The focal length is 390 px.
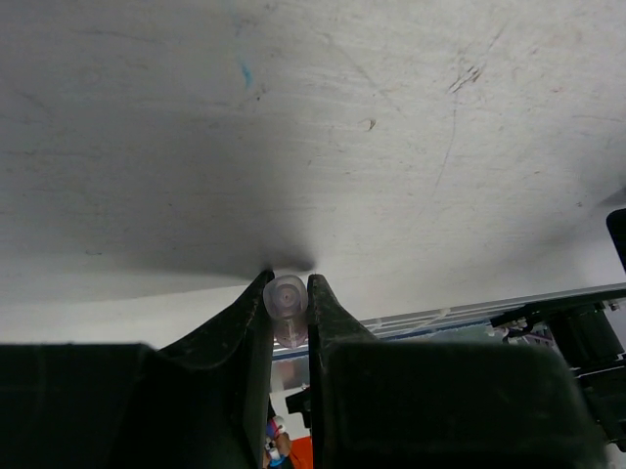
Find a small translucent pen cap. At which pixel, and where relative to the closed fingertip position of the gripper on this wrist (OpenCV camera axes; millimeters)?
[286,298], offset (-1, 3, -25)

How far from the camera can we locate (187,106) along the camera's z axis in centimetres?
6.5

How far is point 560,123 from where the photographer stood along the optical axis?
9.4 cm

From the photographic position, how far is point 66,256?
102 mm

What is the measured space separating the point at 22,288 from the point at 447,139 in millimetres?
127

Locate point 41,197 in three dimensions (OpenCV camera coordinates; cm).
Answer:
(-5.4, -0.8, 7.8)

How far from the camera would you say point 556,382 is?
0.106 feet

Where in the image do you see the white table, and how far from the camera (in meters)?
(391,147), 0.088 meters

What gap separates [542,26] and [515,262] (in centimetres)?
17.5

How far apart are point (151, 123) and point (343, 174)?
0.046 m

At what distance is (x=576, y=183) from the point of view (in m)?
0.130

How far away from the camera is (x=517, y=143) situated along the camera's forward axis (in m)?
0.098

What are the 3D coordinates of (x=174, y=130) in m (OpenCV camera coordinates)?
(-0.024, -0.020, 0.069)

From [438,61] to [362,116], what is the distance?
17 mm

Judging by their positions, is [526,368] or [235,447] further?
[235,447]

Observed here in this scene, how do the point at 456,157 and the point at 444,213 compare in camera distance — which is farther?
the point at 444,213

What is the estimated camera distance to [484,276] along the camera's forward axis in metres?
0.226

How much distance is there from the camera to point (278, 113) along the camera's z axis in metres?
0.071

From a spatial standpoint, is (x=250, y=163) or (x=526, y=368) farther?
(x=250, y=163)
